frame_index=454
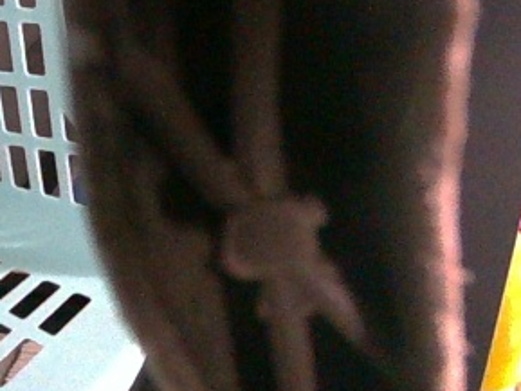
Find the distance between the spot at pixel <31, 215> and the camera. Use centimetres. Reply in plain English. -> From the viewpoint of this photo, the spot at pixel <31, 215> is 29.5 cm away.
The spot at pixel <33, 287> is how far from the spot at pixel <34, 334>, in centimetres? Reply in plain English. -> As the crow flies, the spot at pixel <34, 334> to the spot at pixel <33, 287> is 2.7 cm.
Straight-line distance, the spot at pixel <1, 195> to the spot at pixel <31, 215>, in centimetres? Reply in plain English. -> The distance from the spot at pixel <1, 195> to the spot at pixel <31, 215> is 1.8 cm.
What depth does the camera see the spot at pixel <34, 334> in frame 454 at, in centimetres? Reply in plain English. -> The z-distance from the camera to the spot at pixel <34, 334> in frame 454 is 25.1 cm.
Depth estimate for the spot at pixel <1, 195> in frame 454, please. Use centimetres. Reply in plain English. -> The depth of the spot at pixel <1, 195> in frame 454 is 29.9 cm.
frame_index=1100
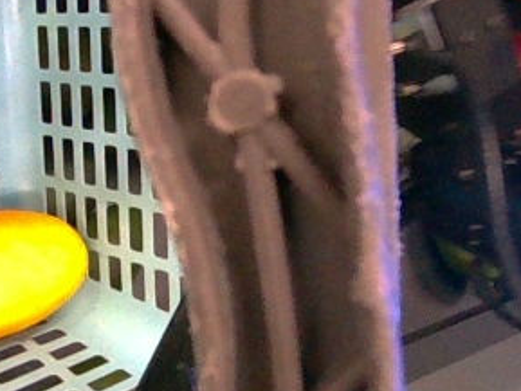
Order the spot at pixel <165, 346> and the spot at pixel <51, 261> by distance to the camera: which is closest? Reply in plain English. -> Depth-wise, of the spot at pixel <165, 346> and the spot at pixel <51, 261>, the nearer is the spot at pixel <165, 346>.
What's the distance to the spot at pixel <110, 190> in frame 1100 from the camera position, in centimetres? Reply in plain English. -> The spot at pixel <110, 190> in frame 1100 sits 31.4 cm from the camera.
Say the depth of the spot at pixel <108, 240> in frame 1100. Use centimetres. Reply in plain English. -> From the lens, the spot at pixel <108, 240> in frame 1100 is about 32.3 cm away.
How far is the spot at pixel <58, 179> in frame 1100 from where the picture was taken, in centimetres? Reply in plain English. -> Along the camera's viewing axis, the spot at pixel <58, 179> in frame 1100 is 33.8 cm out.
